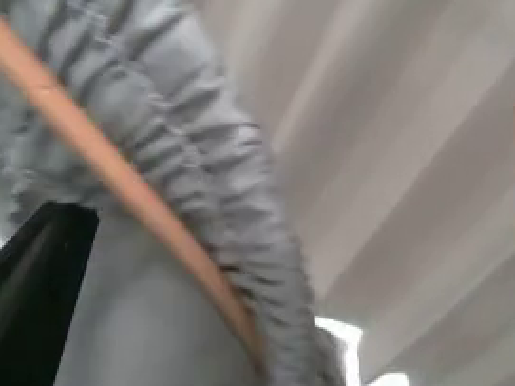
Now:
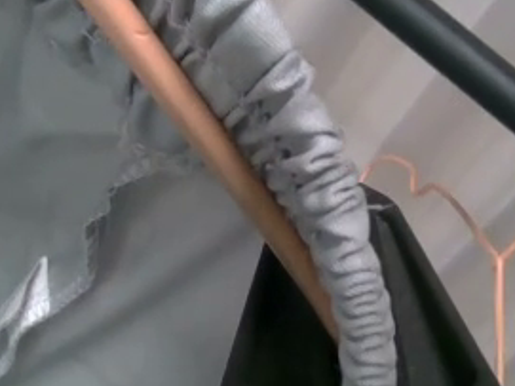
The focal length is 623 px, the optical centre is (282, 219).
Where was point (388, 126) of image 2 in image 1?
out of view
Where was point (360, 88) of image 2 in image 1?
out of view
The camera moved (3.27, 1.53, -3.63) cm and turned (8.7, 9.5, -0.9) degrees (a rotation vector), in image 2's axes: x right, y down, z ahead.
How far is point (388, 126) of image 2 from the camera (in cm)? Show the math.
In image 1: out of view, so can't triangulate
Depth ≈ 99.6 cm
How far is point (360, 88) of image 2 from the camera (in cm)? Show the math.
In image 1: out of view, so can't triangulate
Depth ≈ 99.9 cm
